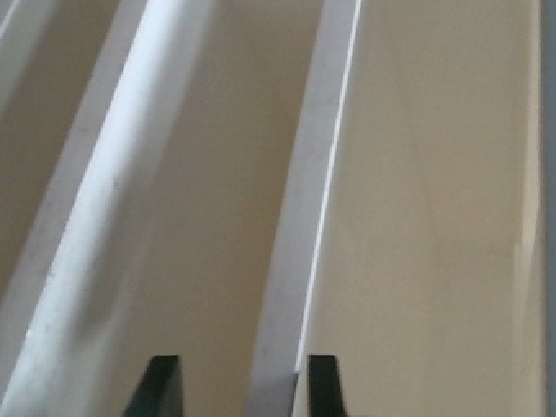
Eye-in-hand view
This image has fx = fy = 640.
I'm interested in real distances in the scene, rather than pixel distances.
- straight-line distance the point at <25, 203> to the point at <506, 161>: 17.2 cm
- which nearer the point at <25, 203> or the point at <352, 229>: the point at <352, 229>
- the point at <350, 339> z-depth: 18.6 cm
- distance between the point at <211, 164> and the point at <352, 229>: 5.9 cm
- depth reading for the point at <211, 164>: 22.0 cm
- camera range to the point at <12, 59>: 23.3 cm
- sensor-to-point at <506, 161> distance: 23.1 cm
- the point at <200, 316> range from camera: 20.5 cm
